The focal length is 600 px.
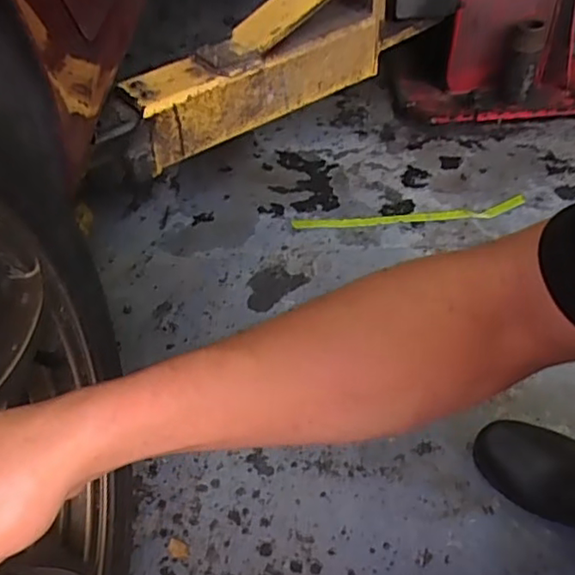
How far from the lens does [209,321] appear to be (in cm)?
85.7

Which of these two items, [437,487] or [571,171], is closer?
[437,487]

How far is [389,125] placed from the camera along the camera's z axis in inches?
46.66

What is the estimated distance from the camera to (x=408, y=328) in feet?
0.98

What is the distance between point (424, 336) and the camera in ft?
0.98

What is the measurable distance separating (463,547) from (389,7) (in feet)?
2.74

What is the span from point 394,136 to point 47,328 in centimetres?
82.6

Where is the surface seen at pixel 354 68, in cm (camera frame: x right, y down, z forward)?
(10.5, -34.2, 100.3)

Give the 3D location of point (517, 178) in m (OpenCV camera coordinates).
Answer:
(0.388, -0.180, 1.056)

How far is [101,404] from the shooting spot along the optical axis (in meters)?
0.26

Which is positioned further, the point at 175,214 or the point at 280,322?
the point at 175,214

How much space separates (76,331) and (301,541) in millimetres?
327

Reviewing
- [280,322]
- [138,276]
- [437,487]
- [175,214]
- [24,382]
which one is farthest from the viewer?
[175,214]

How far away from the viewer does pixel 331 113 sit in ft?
3.98

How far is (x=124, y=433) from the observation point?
262 millimetres

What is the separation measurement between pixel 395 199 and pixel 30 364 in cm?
70.8

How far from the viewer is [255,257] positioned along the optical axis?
95.3 cm

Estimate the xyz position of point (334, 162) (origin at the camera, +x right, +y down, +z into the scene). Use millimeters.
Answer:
(84, -223, 1127)

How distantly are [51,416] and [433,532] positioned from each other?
49.7 cm

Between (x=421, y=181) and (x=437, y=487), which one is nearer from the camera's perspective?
(x=437, y=487)

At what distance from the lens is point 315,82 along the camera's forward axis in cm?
97.8

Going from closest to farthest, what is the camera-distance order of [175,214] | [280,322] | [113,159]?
[280,322], [113,159], [175,214]

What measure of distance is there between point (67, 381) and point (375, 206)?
0.65 metres
